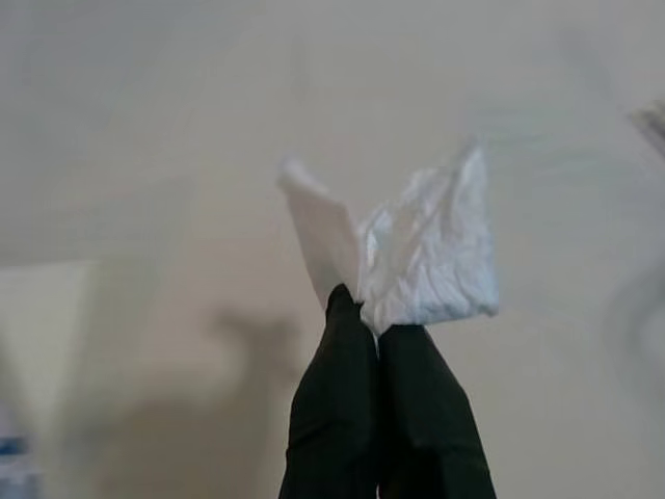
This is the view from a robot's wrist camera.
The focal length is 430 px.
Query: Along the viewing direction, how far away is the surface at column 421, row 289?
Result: 0.079 m
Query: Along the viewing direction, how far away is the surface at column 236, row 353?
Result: 0.232 m
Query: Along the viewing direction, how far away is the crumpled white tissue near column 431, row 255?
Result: 0.082 m
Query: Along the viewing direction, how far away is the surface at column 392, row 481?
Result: 0.064 m
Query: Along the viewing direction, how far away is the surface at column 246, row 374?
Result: 0.226 m
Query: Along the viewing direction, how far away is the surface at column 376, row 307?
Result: 0.080 m
